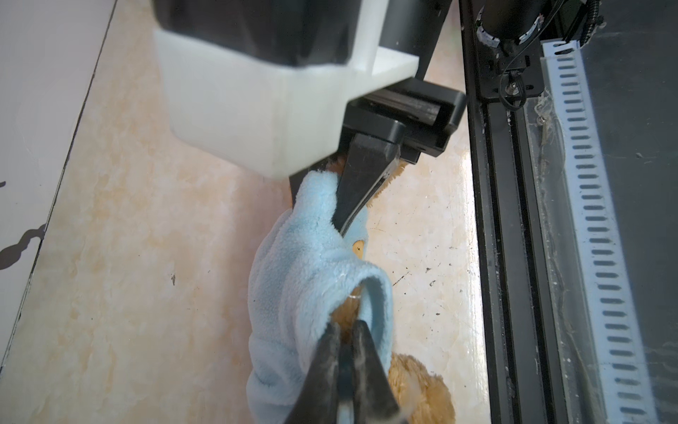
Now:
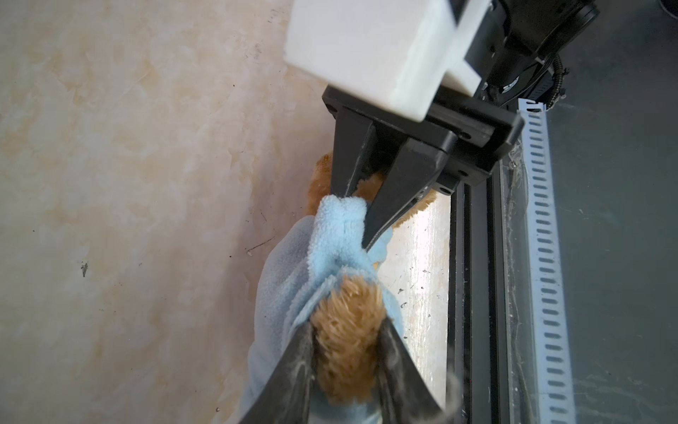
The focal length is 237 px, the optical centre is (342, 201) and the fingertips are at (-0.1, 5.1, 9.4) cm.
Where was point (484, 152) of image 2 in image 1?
[436, 129]
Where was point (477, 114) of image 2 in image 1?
[420, 96]
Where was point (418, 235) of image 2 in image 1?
[440, 213]
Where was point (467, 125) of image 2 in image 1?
[413, 107]
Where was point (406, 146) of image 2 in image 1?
[355, 142]
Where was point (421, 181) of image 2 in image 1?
[375, 172]
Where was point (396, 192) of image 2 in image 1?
[354, 187]
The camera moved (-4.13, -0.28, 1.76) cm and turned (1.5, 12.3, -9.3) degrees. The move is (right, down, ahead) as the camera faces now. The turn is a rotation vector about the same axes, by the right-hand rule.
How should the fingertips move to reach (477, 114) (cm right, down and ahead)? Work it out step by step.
In image 1: (420, 96)
Lens distortion: small
With the camera's turn undone = (420, 96) rotated by (-1.5, -12.3, 9.3) degrees = (380, 118)
Disparity in x = 380 - 477 = -97 px
Pixels from centre = 380 - 342 = 38 px
Depth = (focal length * move right - pixels from centre * move ahead) / disparity = (237 * (-4.13) - 38 * 1.76) / (-97) = (-978.81 - 66.88) / (-97) = -1045.69 / (-97) = 10.8 cm
Right of the camera: about 6.1 cm
Down from the camera: about -3.7 cm
Offset = (right, down, depth) - fingertips = (6.1, -3.7, 10.8) - (-0.1, 5.1, 9.4) = (6.2, -8.8, 1.4) cm
Between the fingers? no
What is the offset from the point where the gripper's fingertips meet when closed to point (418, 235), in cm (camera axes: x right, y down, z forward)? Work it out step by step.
In image 1: (440, 213)
Lens distortion: small
With the camera's turn undone = (440, 213) rotated by (-1.5, -12.3, 9.3) degrees = (381, 229)
Disparity in x = 381 - 418 = -37 px
Pixels from centre = 381 - 342 = 39 px
Depth = (focal length * move right - pixels from centre * move ahead) / disparity = (237 * (-4.13) - 39 * 1.76) / (-37) = (-978.81 - 68.64) / (-37) = -1047.45 / (-37) = 28.3 cm
Right of the camera: about 9.1 cm
Down from the camera: about 3.8 cm
Offset = (right, down, depth) - fingertips = (9.1, 3.8, 28.3) - (-0.1, 5.1, 9.4) = (9.2, -1.3, 18.9) cm
Between the fingers? no
